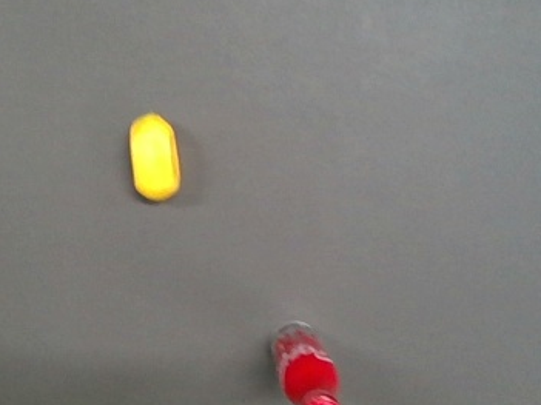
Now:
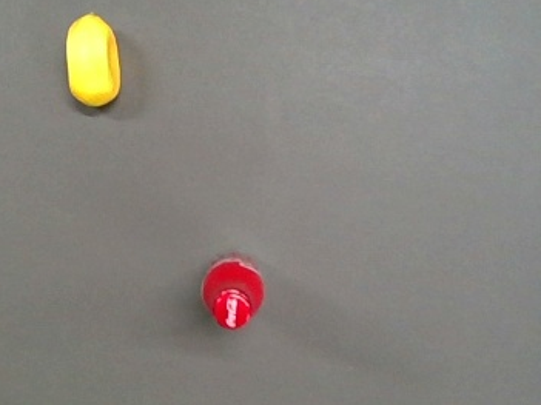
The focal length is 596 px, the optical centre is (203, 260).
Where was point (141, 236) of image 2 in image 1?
[205, 314]
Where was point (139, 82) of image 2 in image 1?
[198, 170]
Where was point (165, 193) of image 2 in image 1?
[227, 273]
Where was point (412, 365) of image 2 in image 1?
out of view
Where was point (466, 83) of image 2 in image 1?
[505, 157]
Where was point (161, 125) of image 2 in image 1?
[220, 210]
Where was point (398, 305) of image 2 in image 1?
[447, 363]
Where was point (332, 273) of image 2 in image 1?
[385, 337]
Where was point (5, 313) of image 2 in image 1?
[79, 392]
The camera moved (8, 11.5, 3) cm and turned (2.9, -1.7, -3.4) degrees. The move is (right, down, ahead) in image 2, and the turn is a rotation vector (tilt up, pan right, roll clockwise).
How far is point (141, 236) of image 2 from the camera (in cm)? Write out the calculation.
Same point in image 1: (205, 314)
Lens distortion: small
Corrected for the turn = (205, 314) rotated by (-2.9, 1.7, 3.4) degrees = (219, 345)
Parallax in y = 345 − 236 = 109 px
Pixels from centre = 345 − 260 = 85 px
Depth = (focal length × move down − pixels from centre × move ahead) / parallax = (596 × 11.5 − 85 × 3) / 109 = (6854 − 255) / 109 = 6599 / 109 = 60.5 cm
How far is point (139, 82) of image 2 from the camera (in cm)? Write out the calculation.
Same point in image 1: (198, 170)
Lens distortion: small
Corrected for the turn = (198, 170) rotated by (-2.9, 1.7, 3.4) degrees = (220, 201)
Parallax in y = 201 − 82 = 119 px
Pixels from centre = 201 − 260 = -59 px
Depth = (focal length × move down − pixels from centre × move ahead) / parallax = (596 × 11.5 − (-59) × 3) / 119 = (6854 − (-177)) / 119 = 7031 / 119 = 59.1 cm
